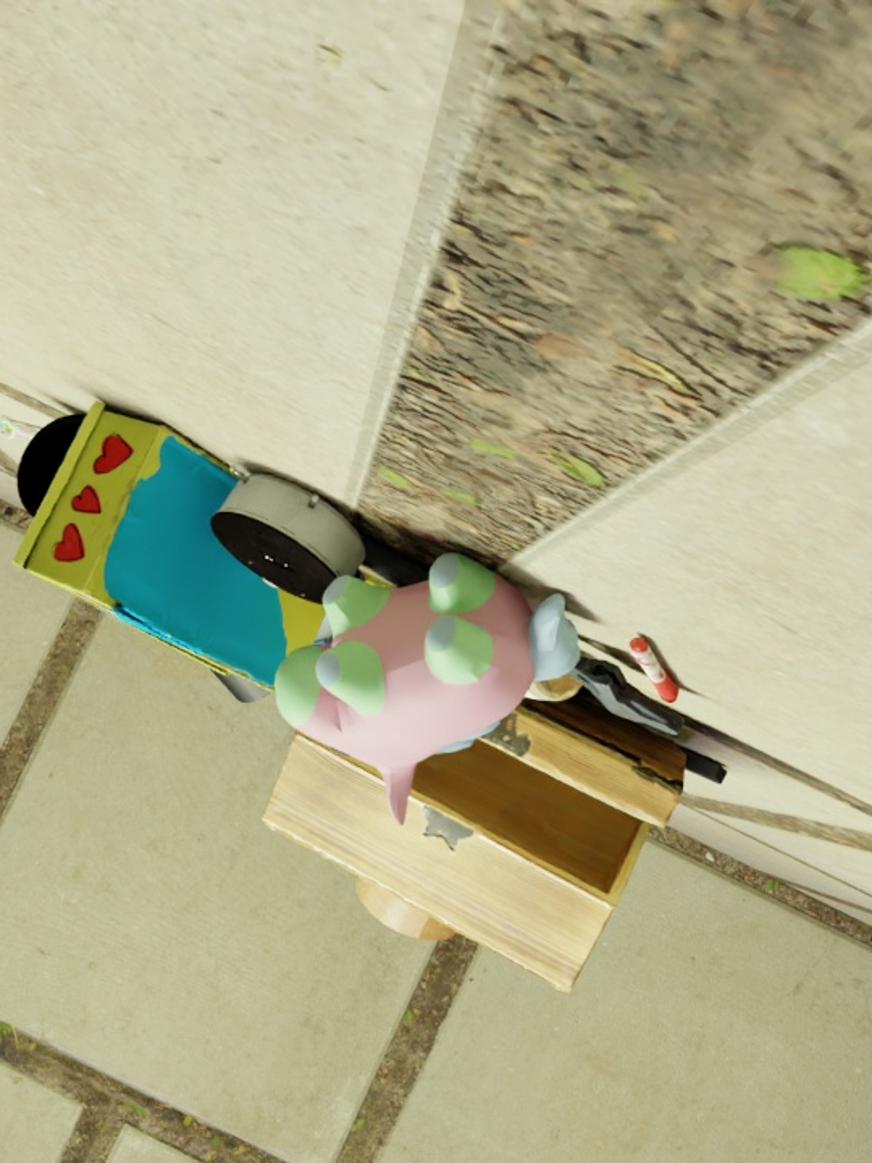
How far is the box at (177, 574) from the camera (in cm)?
98.5
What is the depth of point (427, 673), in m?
0.828
